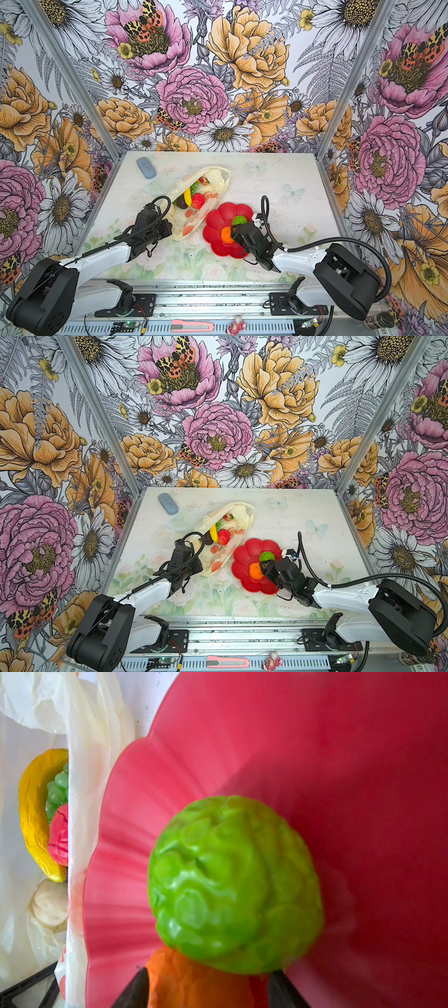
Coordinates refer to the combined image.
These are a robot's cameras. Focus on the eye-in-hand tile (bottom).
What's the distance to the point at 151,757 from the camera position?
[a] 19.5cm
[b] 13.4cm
b

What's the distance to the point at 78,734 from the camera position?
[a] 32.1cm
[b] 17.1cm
b

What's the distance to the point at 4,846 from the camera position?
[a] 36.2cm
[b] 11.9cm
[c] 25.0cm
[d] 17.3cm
c

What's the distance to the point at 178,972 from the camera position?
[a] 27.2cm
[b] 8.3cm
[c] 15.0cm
b

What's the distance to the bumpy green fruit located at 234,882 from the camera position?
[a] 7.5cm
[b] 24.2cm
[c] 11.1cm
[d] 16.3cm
a

